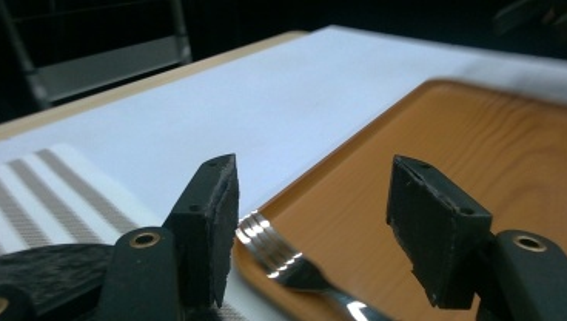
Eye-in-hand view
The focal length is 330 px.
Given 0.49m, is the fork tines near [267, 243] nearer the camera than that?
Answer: yes
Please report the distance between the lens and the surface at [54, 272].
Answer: 0.181m
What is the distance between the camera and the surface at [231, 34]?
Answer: 1.903m
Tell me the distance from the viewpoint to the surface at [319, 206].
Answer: 0.246m
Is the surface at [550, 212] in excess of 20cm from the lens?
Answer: yes
